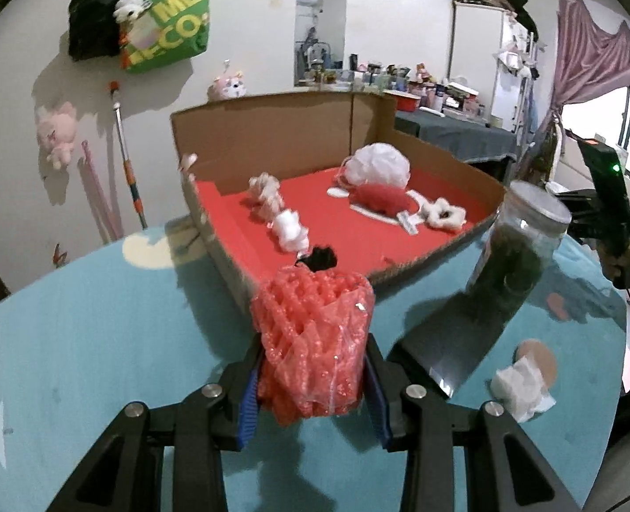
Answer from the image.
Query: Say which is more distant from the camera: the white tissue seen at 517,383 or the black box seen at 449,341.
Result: Of the white tissue seen at 517,383 and the black box seen at 449,341, the one farther from the camera is the white tissue.
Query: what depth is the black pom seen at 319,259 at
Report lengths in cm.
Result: The camera sees the black pom seen at 319,259 at a depth of 21.6 centimetres.
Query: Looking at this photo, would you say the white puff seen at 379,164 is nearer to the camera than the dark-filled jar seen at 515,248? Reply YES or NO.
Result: NO
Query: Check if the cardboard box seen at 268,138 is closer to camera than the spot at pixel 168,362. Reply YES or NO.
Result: NO
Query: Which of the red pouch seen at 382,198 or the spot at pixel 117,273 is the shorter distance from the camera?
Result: Weighing the red pouch seen at 382,198 against the spot at pixel 117,273 for camera distance, the nearer is the spot at pixel 117,273.
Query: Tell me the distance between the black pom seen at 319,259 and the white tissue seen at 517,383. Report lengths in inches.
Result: A straight line from the black pom seen at 319,259 to the white tissue seen at 517,383 would be 7.5 inches long.
